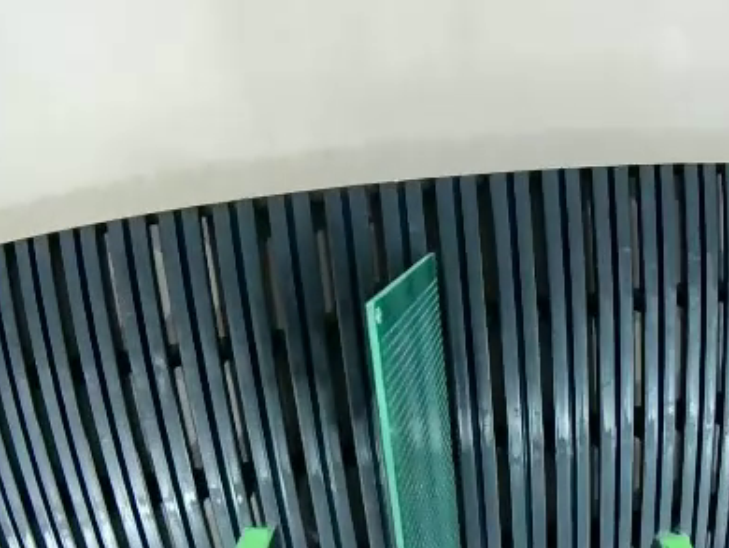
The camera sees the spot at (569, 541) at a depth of 20.7 cm.
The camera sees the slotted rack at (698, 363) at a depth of 20.0 cm.
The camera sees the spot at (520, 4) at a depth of 20.5 cm.
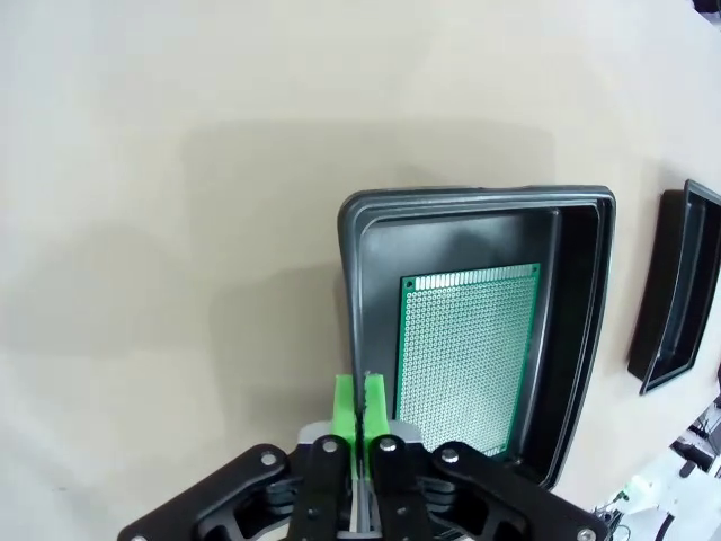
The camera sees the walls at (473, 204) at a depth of 13.7 cm.
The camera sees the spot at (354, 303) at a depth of 13.1 cm.
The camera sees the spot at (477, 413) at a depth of 20.6 cm.
